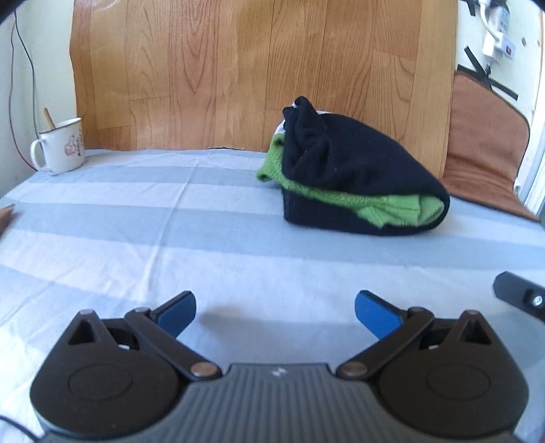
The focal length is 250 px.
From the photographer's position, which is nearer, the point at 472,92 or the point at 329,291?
the point at 329,291

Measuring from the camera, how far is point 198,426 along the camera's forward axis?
3.9cm

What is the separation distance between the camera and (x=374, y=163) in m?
0.229

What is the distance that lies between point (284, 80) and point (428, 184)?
30.0 cm

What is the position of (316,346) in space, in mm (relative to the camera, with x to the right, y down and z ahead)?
(23, 68, 143)

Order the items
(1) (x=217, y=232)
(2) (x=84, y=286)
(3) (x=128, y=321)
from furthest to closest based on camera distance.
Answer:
(1) (x=217, y=232)
(2) (x=84, y=286)
(3) (x=128, y=321)

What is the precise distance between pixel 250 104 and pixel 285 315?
1.219ft

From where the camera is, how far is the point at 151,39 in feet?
1.009

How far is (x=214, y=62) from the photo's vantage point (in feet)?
1.157

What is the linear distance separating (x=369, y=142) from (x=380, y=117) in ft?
0.690

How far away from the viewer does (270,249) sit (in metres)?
0.212

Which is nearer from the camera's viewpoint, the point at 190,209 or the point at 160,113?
the point at 190,209

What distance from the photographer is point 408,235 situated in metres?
0.246

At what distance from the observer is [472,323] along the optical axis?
7.0 cm

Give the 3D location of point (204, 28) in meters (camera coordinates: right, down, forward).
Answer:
(-0.123, -0.344, 0.308)

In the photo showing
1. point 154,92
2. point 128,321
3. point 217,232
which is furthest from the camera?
point 154,92

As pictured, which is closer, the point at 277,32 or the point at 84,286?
the point at 84,286

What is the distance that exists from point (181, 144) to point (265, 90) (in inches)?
7.10

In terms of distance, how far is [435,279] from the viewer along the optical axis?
0.639 ft

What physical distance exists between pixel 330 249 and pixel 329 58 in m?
0.342

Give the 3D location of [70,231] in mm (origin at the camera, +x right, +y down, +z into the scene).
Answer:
(-218, -3, 202)

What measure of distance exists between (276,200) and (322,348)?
0.592 feet

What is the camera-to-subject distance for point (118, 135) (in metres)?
0.411
